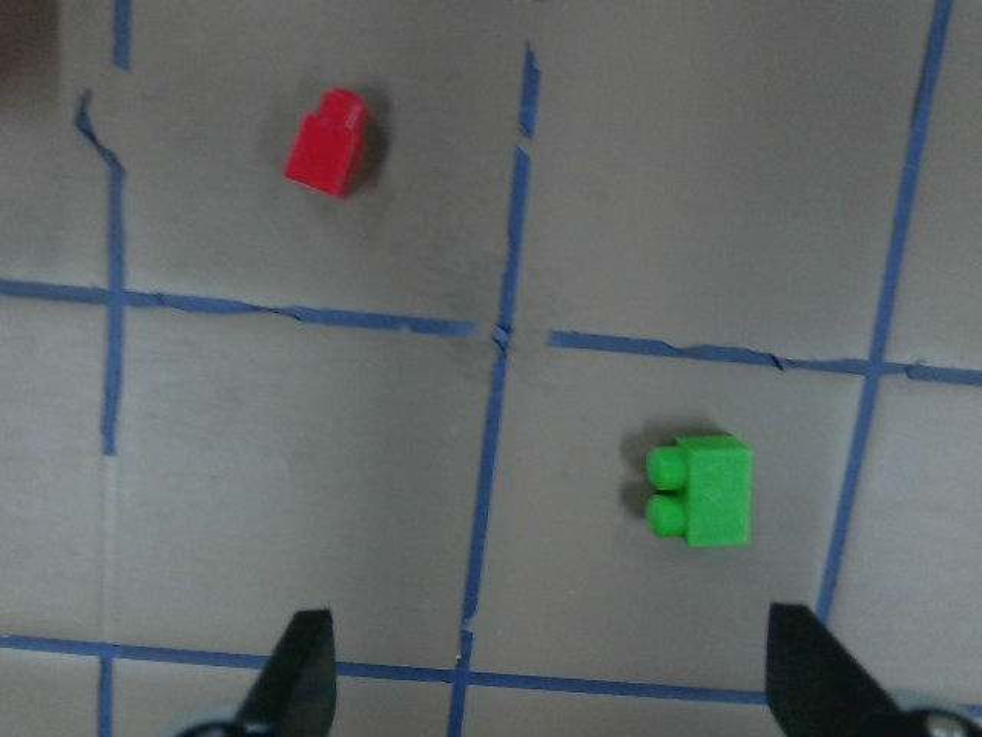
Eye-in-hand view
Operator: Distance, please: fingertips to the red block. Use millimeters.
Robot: 310 mm
